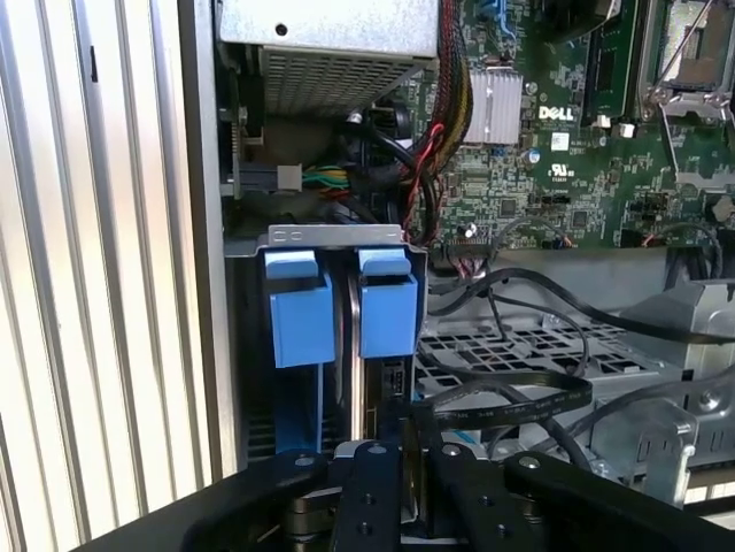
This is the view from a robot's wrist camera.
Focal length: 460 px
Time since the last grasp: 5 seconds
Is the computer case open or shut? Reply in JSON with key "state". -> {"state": "open"}
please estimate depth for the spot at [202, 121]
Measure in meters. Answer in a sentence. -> The estimated depth of the spot at [202, 121] from the camera is 0.120 metres.
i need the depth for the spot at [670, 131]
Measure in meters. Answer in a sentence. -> In this image, the depth of the spot at [670, 131] is roughly 0.324 metres.
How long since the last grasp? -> 5 seconds
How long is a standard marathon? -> About 42.2 kilometres
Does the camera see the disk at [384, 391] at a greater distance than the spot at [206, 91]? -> yes
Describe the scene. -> An opened desktop computer lies on a ribbed, light-coloured surface, with a green circuit board, a metal power supply box and many loose cables visible. Two blue plastic drive holders sit near the middle. A black gripper reaches in from the bottom edge.
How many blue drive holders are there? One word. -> Two
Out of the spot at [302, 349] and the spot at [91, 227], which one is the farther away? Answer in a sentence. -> Depth comparison of the spot at [302, 349] and the spot at [91, 227]: the farther is the spot at [91, 227].
